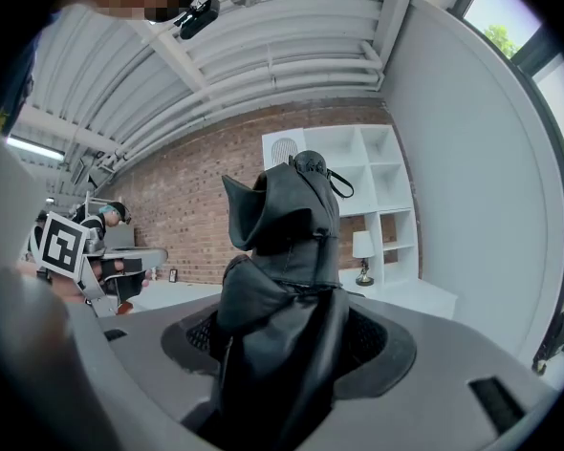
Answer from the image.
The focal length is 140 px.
- Estimate the camera's range to the surface at column 200, row 158. (in m) Answer in a sentence.
- Measured from the camera, the surface at column 200, row 158 is 1.42 m away.
- So how much further back is the surface at column 276, row 103 than the surface at column 413, row 259, then (m)? Answer in a sentence.
- Behind the surface at column 413, row 259, at a greater camera distance, sits the surface at column 276, row 103, by 0.49 m.
- Estimate the distance from the camera to the surface at column 271, row 96. (in m) Answer in a sentence.
- From the lens, the surface at column 271, row 96 is about 1.13 m away.
- Measure how much further back the surface at column 199, row 150 is relative to the surface at column 335, row 308. (in m) Answer in a sentence.
- From the viewpoint, the surface at column 199, row 150 is farther than the surface at column 335, row 308 by approximately 1.36 m.
- From where this photo was taken, how far away is the surface at column 323, row 109 (m)? Answer in a sentence.
- From the lens, the surface at column 323, row 109 is about 1.20 m away.
